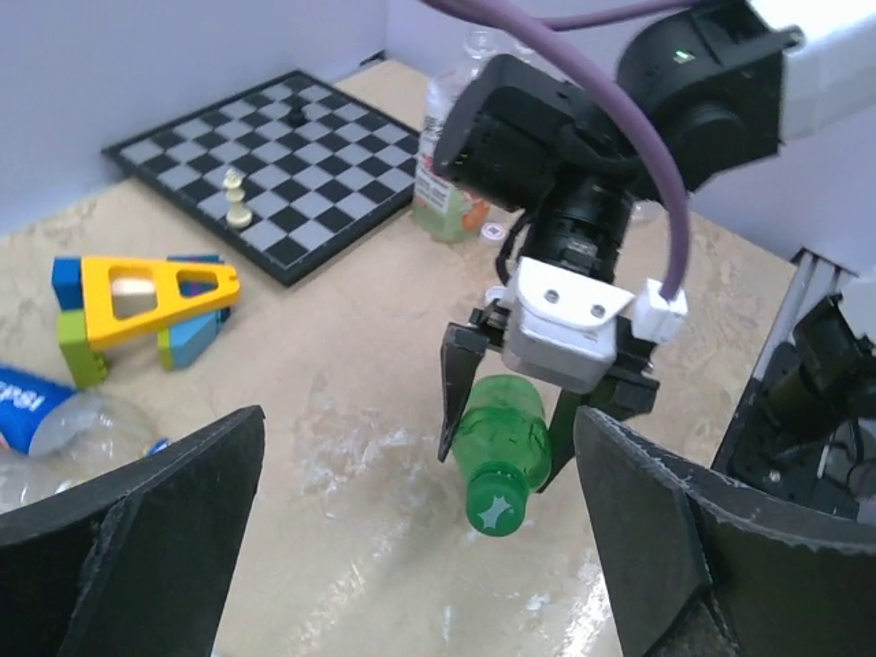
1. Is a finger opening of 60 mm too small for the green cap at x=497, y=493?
No.
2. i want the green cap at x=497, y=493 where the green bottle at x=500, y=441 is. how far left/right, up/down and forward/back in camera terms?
Right 6 mm, then up 17 mm, then forward 43 mm.
